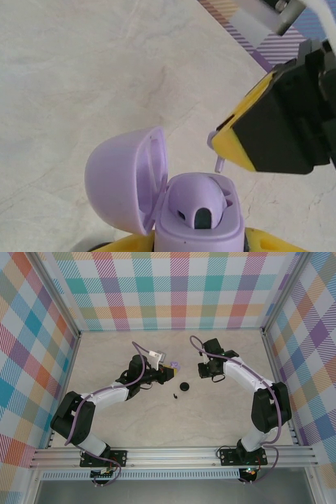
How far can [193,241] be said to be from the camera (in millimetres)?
62

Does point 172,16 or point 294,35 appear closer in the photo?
point 172,16

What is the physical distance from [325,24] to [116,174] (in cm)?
14.5

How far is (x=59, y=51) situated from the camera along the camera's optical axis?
376 millimetres

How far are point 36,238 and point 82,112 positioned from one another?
134 millimetres

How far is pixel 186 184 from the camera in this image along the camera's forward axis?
71 millimetres

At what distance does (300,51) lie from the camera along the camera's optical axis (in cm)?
19.7

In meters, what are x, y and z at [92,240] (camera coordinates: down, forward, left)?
(0.092, 0.261, 0.060)

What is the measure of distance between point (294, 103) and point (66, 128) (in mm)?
218

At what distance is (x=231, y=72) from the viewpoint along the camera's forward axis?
54.0 cm

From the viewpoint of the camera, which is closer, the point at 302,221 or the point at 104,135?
the point at 104,135

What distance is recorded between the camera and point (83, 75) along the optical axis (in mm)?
370

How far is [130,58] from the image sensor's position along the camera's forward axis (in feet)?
1.410

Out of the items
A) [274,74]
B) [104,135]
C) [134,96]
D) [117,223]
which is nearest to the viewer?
[117,223]

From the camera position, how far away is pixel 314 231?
1.297 ft

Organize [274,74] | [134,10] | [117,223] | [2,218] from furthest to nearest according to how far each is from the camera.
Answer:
[134,10]
[2,218]
[274,74]
[117,223]

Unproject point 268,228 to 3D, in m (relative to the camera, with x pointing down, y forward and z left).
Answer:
(0.119, 0.359, -0.115)

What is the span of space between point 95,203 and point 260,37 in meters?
0.670

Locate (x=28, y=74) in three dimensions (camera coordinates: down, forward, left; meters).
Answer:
(-0.051, 0.334, 0.139)

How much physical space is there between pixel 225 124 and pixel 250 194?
0.173 m

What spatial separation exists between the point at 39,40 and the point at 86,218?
0.213 metres

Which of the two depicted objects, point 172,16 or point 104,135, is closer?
point 104,135

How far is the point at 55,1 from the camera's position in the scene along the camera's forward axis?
426mm
